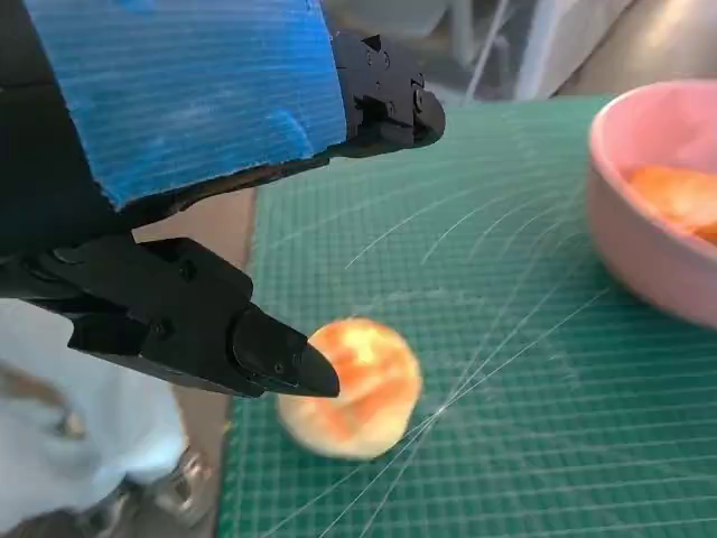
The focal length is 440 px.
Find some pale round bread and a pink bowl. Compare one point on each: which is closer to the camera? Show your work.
Pale round bread: at (360, 425), depth ≈ 21.2 cm
Pink bowl: at (661, 123), depth ≈ 32.5 cm
Comparison: 21.2 < 32.5
Answer: pale round bread
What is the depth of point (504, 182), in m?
0.388
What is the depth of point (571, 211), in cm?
36.3
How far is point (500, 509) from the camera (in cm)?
22.1
